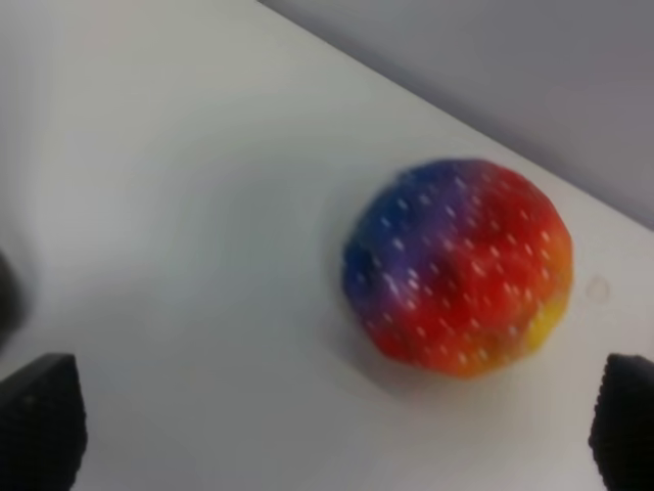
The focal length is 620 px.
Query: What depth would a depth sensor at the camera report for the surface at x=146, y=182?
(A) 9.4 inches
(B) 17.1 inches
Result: (A) 9.4 inches
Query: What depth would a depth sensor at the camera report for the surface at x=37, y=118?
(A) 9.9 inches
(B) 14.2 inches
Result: (A) 9.9 inches
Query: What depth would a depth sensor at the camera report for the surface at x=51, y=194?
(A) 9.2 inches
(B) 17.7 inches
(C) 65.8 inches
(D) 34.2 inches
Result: (A) 9.2 inches
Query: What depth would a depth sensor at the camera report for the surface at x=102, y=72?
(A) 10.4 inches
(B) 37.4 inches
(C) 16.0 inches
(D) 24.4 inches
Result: (A) 10.4 inches
